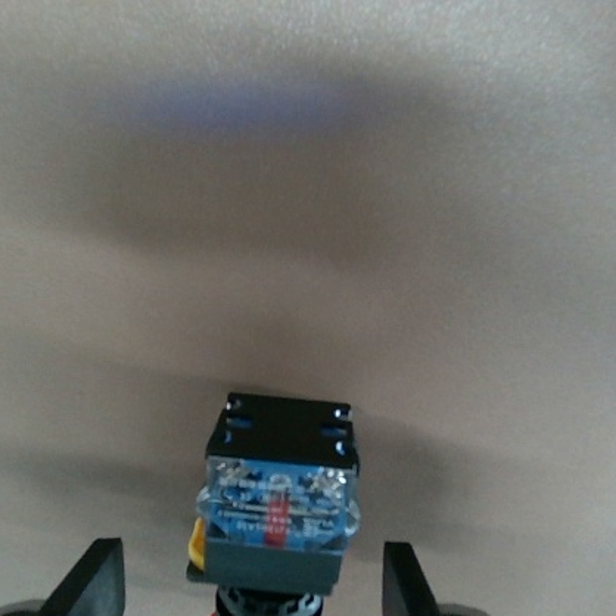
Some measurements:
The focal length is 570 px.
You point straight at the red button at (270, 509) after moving 5 mm right and 29 mm up.
